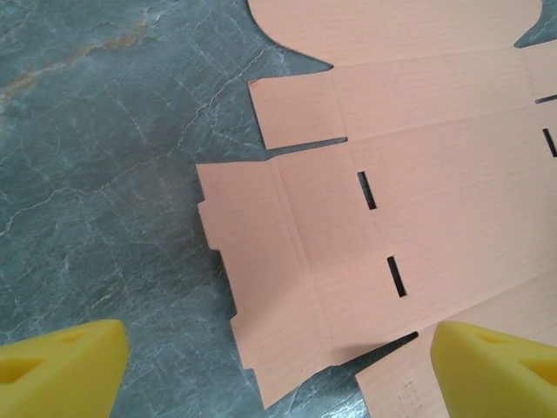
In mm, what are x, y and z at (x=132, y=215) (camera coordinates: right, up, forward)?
(-59, -2, 143)

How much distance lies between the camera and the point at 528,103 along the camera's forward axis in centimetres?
22.5

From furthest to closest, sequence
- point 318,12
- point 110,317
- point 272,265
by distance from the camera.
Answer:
1. point 318,12
2. point 272,265
3. point 110,317

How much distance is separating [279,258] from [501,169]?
0.154m

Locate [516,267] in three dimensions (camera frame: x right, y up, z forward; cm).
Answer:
(14.5, -3.5, 20.3)

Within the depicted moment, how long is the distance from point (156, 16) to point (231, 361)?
0.159 m

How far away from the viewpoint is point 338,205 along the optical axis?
0.566 feet

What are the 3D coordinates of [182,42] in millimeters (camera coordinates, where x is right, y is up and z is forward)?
(-43, 78, 159)

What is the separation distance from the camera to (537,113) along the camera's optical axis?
0.741 ft

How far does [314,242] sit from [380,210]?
42mm

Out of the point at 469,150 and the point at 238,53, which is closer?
the point at 238,53

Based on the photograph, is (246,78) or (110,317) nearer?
(110,317)

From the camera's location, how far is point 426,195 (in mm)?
190

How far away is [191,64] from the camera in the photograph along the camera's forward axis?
15.9 centimetres

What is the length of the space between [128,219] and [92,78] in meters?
0.062

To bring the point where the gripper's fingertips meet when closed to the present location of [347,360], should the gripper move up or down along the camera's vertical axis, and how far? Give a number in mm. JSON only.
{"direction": "down", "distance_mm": 37}

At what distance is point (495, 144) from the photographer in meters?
0.211

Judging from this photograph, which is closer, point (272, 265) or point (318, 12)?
point (272, 265)

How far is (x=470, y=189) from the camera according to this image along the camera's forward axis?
0.656ft

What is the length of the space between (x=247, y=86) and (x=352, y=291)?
0.112m

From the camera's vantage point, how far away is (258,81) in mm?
168

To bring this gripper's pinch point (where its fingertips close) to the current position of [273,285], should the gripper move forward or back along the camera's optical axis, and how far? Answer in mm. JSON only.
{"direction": "forward", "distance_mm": 64}

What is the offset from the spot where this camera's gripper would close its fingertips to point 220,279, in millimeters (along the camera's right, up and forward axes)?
(-25, 4, 57)

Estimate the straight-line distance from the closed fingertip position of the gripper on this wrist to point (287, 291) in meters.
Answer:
0.066

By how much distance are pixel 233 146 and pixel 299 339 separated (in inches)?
3.71

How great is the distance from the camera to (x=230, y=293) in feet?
0.496

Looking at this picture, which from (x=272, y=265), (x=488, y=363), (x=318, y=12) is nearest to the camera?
(x=488, y=363)
